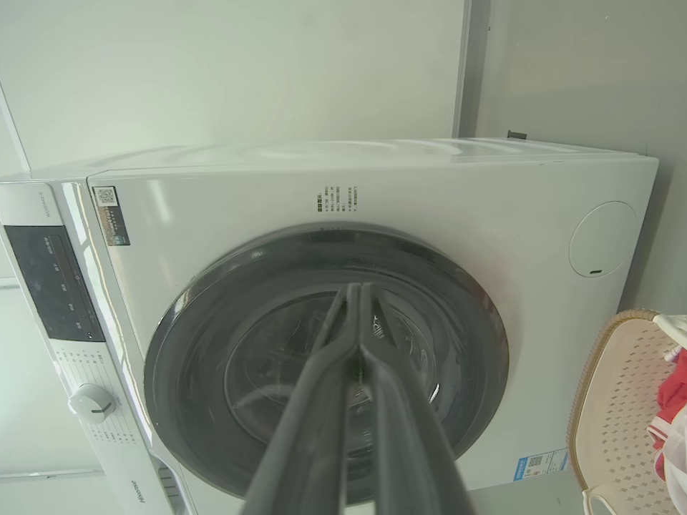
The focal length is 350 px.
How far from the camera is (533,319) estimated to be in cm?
47.5

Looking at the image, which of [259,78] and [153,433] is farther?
[259,78]

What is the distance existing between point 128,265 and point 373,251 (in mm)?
277

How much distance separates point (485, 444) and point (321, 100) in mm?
862

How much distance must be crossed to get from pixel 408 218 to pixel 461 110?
0.689 meters

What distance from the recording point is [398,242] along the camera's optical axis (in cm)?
40.3

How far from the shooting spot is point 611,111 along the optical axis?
51.5 cm

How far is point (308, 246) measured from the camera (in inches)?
15.81

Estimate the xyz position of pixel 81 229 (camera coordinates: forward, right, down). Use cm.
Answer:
(41.4, -28.8, -3.0)

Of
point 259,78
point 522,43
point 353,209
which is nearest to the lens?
point 353,209

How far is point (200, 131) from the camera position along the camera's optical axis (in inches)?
37.37

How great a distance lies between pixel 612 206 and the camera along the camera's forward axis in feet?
1.383

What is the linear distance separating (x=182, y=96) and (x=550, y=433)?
1.087 meters

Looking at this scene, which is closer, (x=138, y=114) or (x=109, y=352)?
(x=109, y=352)

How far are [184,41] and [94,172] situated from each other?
0.616m

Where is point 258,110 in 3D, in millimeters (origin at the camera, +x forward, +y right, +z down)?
(933, -209, -367)

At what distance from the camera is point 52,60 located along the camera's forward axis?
882 millimetres

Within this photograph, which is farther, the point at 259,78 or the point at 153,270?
the point at 259,78

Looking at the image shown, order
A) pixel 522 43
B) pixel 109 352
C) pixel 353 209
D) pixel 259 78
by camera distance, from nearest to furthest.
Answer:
pixel 353 209
pixel 109 352
pixel 522 43
pixel 259 78

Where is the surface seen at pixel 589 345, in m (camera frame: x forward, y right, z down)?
(0.497, 0.380, 0.134)

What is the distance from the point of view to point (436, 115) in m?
0.957

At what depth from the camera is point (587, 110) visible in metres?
0.567

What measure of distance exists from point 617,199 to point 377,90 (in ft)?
2.201
